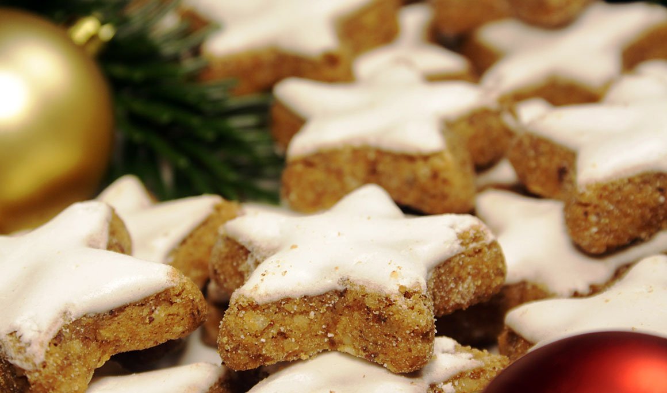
[INFO] straight-line distance the iced star cookie at (352, 282) to the ornament cap at (91, 33): 4.0 in
[INFO] relative depth the ornament cap at (91, 33) wrt the iced star cookie at (352, 282): 2.7 in
[INFO] camera-to-spot at pixel (45, 181) distance: 8.1 in
[INFO] the spot at pixel (475, 253) to the spot at pixel (45, 181) dist: 3.5 in
